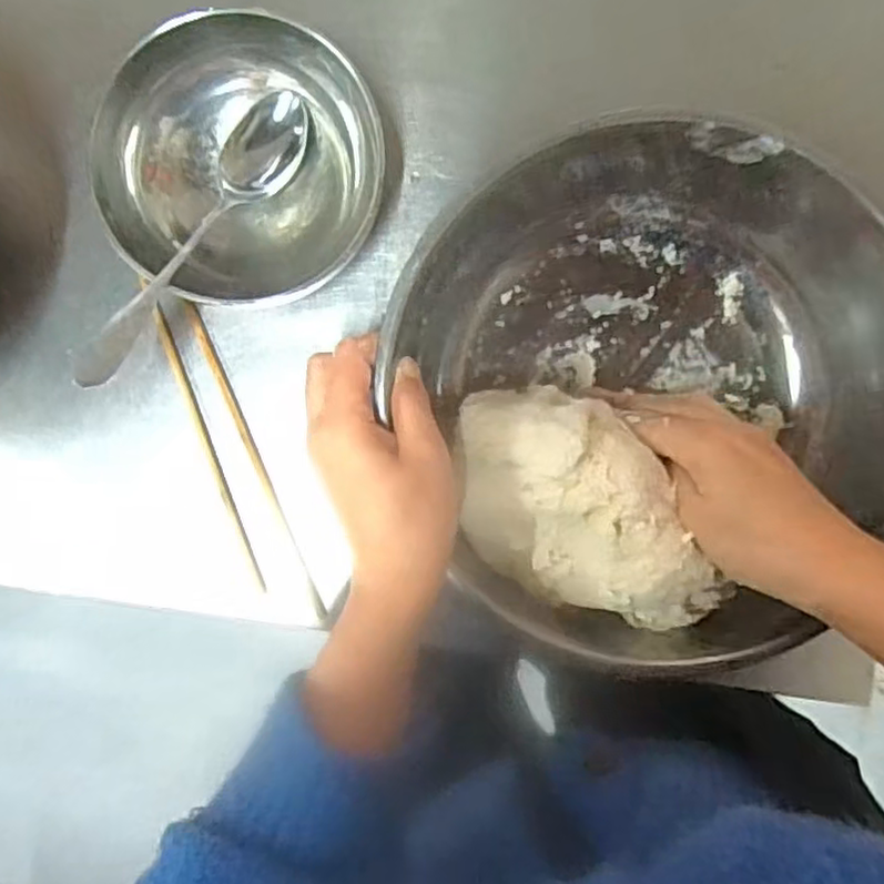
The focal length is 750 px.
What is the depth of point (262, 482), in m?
0.46
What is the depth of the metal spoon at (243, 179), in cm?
40.3
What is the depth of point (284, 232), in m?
0.39
